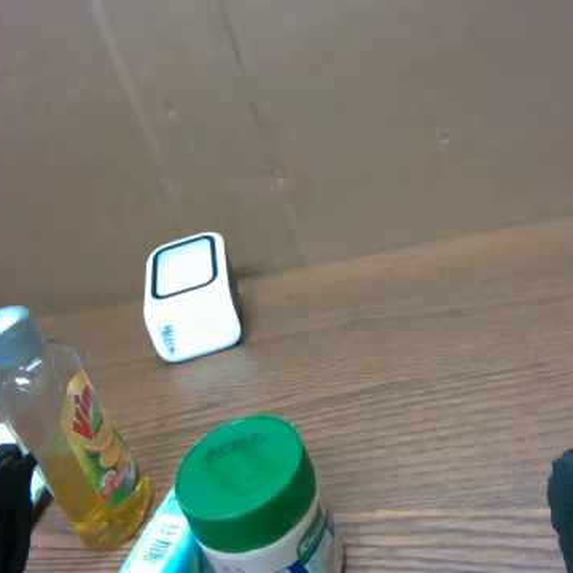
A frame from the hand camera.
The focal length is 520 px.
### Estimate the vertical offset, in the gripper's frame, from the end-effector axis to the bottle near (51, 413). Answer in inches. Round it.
You'd move 5 in down.

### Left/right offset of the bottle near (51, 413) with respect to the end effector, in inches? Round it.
Should be 6 in left.

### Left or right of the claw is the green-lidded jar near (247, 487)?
I'm going with left.

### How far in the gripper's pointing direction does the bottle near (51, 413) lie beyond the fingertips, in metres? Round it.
About 0.17 m.

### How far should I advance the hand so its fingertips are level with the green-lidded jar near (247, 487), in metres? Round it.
Estimated 0.10 m.

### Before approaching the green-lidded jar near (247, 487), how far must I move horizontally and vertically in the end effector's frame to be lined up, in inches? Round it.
Shift 1 in left and 4 in down.

